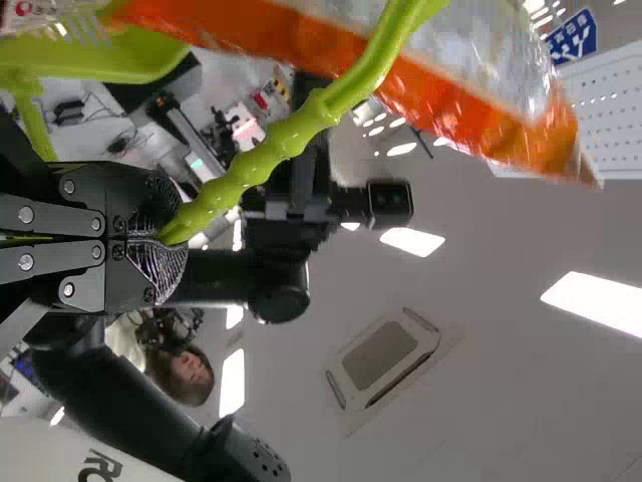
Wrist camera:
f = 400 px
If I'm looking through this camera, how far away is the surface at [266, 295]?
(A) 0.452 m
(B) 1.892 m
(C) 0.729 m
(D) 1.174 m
(A)
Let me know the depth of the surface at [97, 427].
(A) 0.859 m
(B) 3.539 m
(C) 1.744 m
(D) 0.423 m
(D)
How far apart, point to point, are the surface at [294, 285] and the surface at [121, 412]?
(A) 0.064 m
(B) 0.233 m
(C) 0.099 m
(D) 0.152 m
(B)
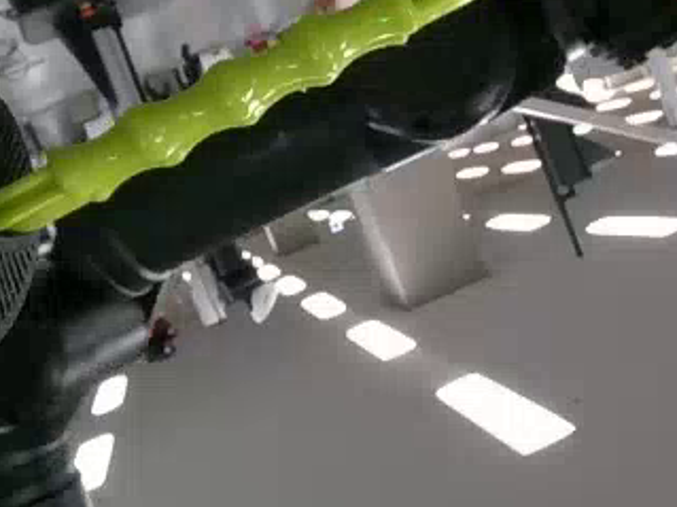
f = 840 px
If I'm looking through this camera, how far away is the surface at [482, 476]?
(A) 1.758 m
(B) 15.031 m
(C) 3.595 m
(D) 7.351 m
(C)
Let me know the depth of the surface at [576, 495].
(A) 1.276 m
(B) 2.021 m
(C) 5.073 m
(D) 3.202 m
(D)
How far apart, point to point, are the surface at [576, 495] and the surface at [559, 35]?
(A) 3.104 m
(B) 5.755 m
(A)
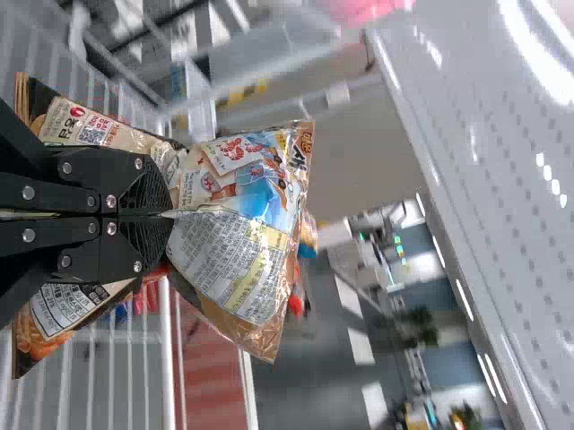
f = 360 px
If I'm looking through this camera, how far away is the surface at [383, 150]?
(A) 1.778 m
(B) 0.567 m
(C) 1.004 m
(A)
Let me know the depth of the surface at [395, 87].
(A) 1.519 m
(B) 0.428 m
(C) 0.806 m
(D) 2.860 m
(B)
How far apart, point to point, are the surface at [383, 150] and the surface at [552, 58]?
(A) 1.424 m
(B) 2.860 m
(A)
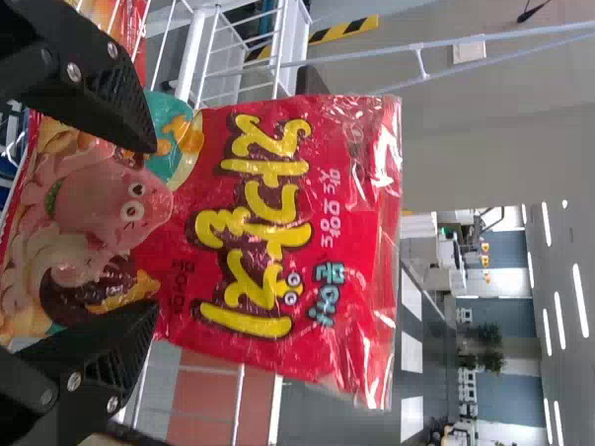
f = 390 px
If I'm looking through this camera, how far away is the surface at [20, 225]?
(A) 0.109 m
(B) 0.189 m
(B)
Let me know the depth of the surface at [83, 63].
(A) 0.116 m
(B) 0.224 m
(A)
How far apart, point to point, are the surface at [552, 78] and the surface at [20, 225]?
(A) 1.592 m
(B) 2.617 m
(A)
